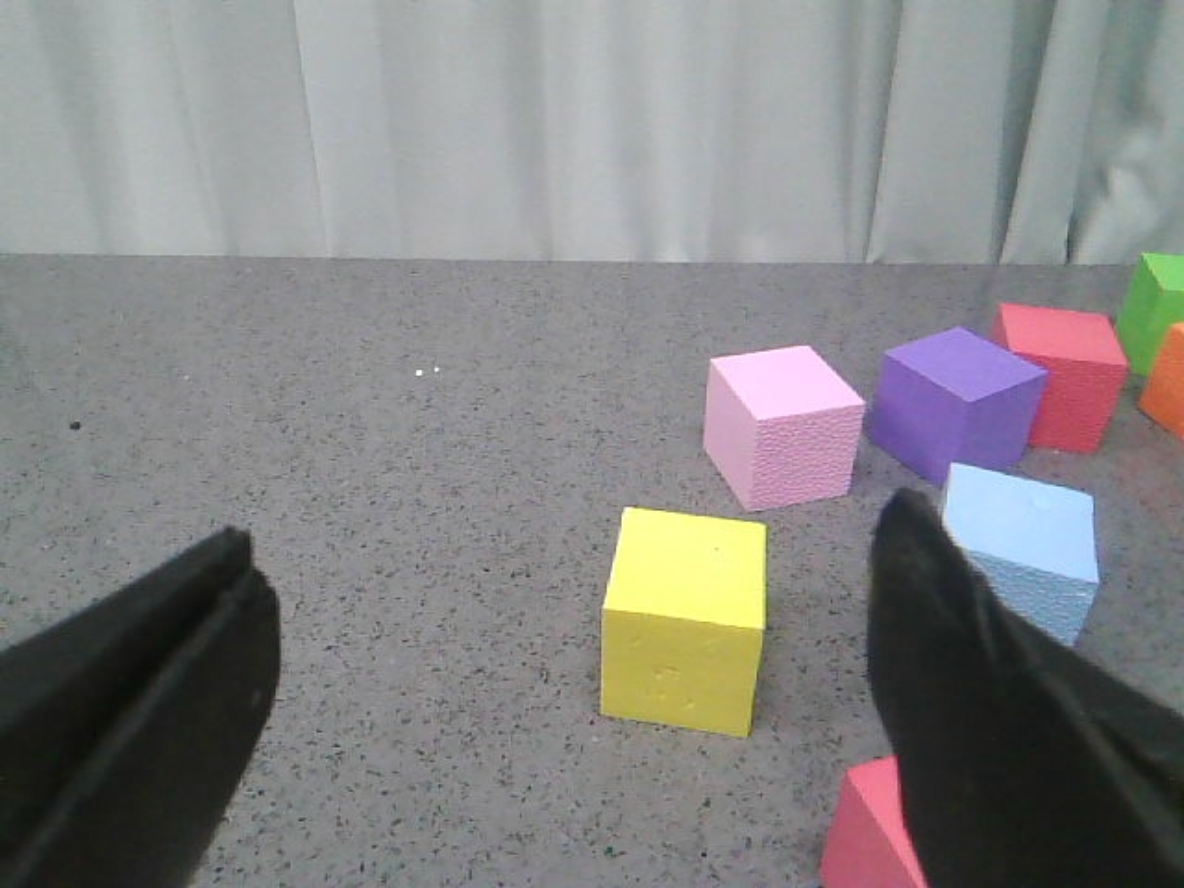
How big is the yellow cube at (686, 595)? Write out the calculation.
Actual span ≈ 8.3 cm
Edge pixels: (669, 724), (697, 517)
Span in the image = √((697 - 669)² + (724 - 517)²) = 209 px
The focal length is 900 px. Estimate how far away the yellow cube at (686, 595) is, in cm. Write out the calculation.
Depth = focal length × actual span / span in the image = 900 × 8.3 / 209 = 35.7 cm
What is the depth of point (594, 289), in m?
0.707
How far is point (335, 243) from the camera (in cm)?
74.4
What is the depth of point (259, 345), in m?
0.629
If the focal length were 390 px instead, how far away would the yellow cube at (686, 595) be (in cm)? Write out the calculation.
Depth = focal length × actual span / span in the image = 390 × 8.3 / 209 = 15.5 cm
